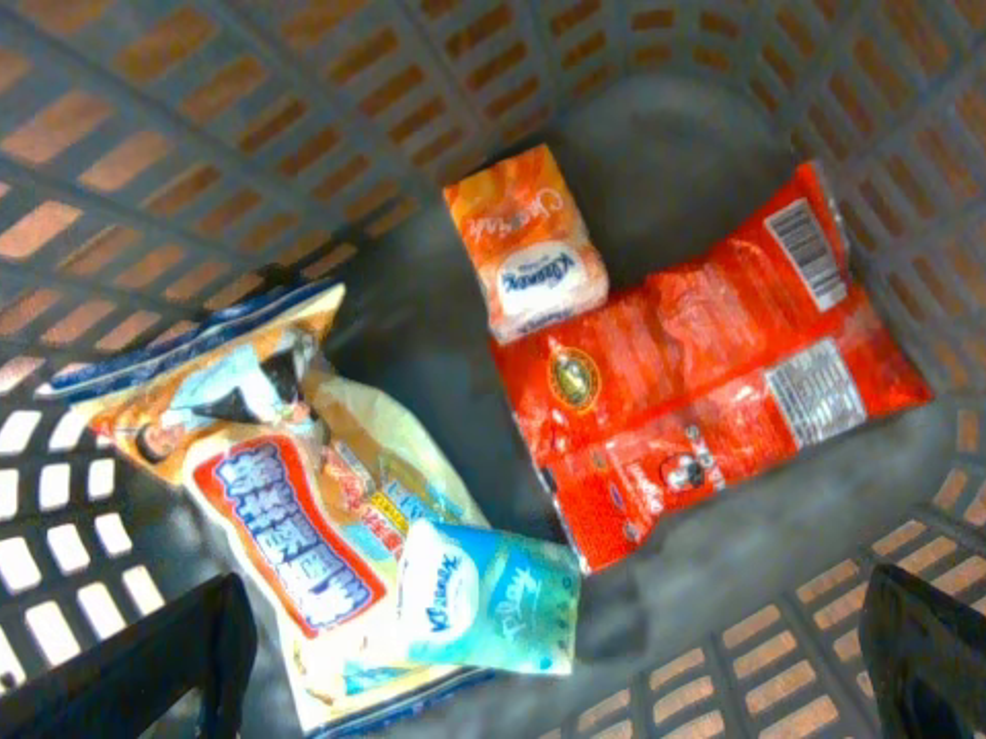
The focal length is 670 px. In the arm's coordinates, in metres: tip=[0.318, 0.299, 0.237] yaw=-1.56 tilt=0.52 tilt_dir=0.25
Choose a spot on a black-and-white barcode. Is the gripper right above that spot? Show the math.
Black-and-white barcode: at (791, 224)
Where the gripper would land: (619, 475)
Gap right in the image ≈ 0.071 m
Gap up in the image ≈ 0.106 m
Image right, in the arm's axes = (cos(yaw), sin(yaw)) = (cos(-1.56), sin(-1.56)) = (0.011, -1.000)
Image up, in the arm's axes = (-sin(yaw), cos(yaw)) = (1.000, 0.011)
Move = gap right × image right + gap up × image up = 0.071 × (0.011, -1.000) + 0.106 × (1.000, 0.011) = (0.107, -0.070) m
Goal = tip + move = (0.318, 0.299) + (0.107, -0.070) = (0.425, 0.229) m
Distance to move = √(0.107² + (-0.070)²) = 0.128 m
Lined up (within 0.02 m)? 0.128 ≥ 0.02, so no
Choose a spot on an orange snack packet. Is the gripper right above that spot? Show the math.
Orange snack packet: at (541, 267)
Where the gripper would land: (619, 475)
Gap right in the image ≈ -0.032 m
Gap up in the image ≈ 0.085 m
Image right, in the arm's axes = (cos(yaw), sin(yaw)) = (cos(-1.56), sin(-1.56)) = (0.011, -1.000)
Image up, in the arm's axes = (-sin(yaw), cos(yaw)) = (1.000, 0.011)
Move = gap right × image right + gap up × image up = -0.032 × (0.011, -1.000) + 0.085 × (1.000, 0.011) = (0.085, 0.033) m
Goal = tip + move = (0.318, 0.299) + (0.085, 0.033) = (0.403, 0.332) m
Distance to move = √(0.085² + 0.033²) = 0.091 m
Lined up (within 0.02 m)? 0.091 ≥ 0.02, so no
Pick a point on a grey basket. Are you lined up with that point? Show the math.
Grey basket: at (171, 152)
Where the gripper would land: (619, 475)
Gap right in the image ≈ -0.124 m
Gap up in the image ≈ 0.099 m
Image right, in the arm's axes = (cos(yaw), sin(yaw)) = (cos(-1.56), sin(-1.56)) = (0.011, -1.000)
Image up, in the arm's axes = (-sin(yaw), cos(yaw)) = (1.000, 0.011)
Move = gap right × image right + gap up × image up = -0.124 × (0.011, -1.000) + 0.099 × (1.000, 0.011) = (0.098, 0.125) m
Goal = tip + move = (0.318, 0.299) + (0.098, 0.125) = (0.416, 0.424) m
Distance to move = √(0.098² + 0.125²) = 0.159 m
Lined up (within 0.02 m)? 0.159 ≥ 0.02, so no
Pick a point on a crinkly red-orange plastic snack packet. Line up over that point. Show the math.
Crinkly red-orange plastic snack packet: at (736, 360)
Where the gripper would land: (619, 475)
Gap right in the image ≈ 0.049 m
Gap up in the image ≈ 0.048 m
Image right, in the arm's axes = (cos(yaw), sin(yaw)) = (cos(-1.56), sin(-1.56)) = (0.011, -1.000)
Image up, in the arm's axes = (-sin(yaw), cos(yaw)) = (1.000, 0.011)
Move = gap right × image right + gap up × image up = 0.049 × (0.011, -1.000) + 0.048 × (1.000, 0.011) = (0.049, -0.048) m
Goal = tip + move = (0.318, 0.299) + (0.049, -0.048) = (0.367, 0.251) m
Distance to move = √(0.049² + (-0.048)²) = 0.069 m
Lined up to begin with (within 0.02 m)? 0.069 ≥ 0.02, so no
